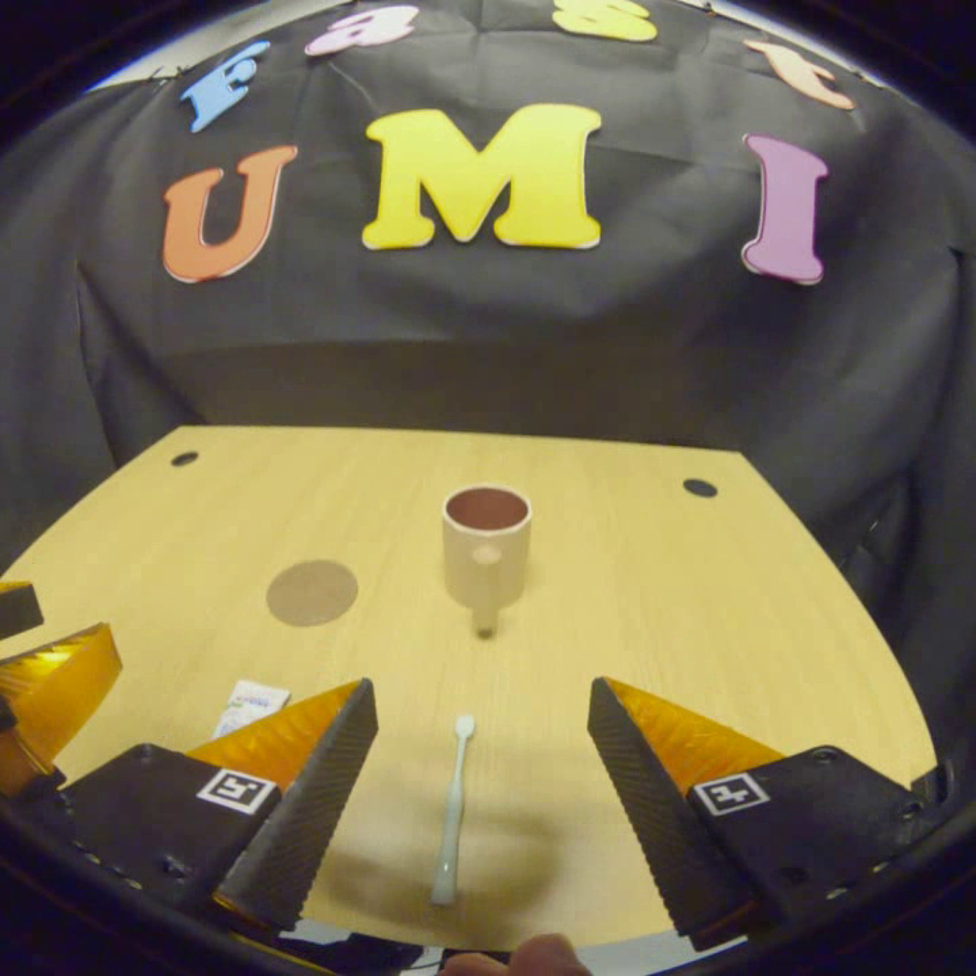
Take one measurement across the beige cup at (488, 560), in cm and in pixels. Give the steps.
Real size ≈ 6.9 cm
Edge pixels: (445, 560), (526, 560)
Size in the image = 526 - 445 = 81 px
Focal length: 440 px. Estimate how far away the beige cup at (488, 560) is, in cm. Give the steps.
Distance = focal length * real size / size in the image = 440 * 6.9 / 81 = 37.5 cm
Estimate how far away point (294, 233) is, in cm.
53.1
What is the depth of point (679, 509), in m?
0.540
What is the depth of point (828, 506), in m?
0.673
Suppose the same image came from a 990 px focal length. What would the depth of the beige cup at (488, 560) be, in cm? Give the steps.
Distance = focal length * real size / size in the image = 990 * 6.9 / 81 = 84.3 cm
